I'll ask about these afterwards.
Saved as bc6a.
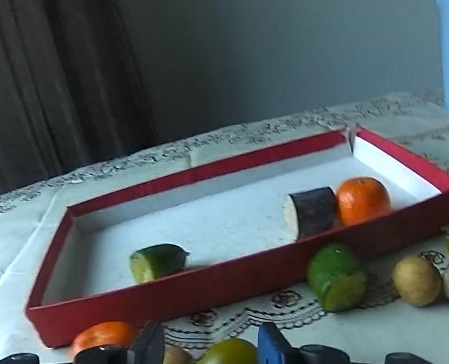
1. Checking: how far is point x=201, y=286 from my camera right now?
233 millimeters
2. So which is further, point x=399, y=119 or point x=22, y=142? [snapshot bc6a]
point x=22, y=142
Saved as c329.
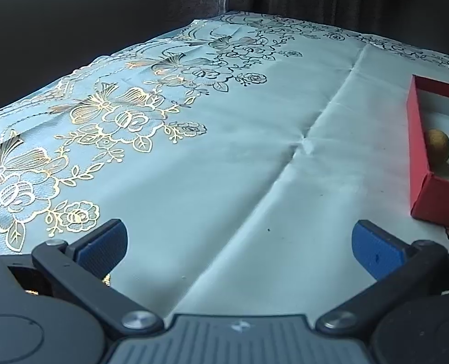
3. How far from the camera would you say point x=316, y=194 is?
213 millimeters
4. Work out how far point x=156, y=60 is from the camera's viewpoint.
391 millimeters
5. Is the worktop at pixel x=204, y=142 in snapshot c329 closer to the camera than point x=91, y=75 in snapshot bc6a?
yes
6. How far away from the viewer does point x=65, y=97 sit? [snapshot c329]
311 millimeters
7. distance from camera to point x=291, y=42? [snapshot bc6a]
1157 millimeters
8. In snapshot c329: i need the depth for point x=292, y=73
371 millimeters
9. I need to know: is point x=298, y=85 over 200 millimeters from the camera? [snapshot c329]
yes
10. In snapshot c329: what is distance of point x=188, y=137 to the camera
260 millimeters
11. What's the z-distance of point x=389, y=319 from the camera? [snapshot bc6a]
201 millimeters
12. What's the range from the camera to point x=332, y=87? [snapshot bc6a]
1173 millimeters
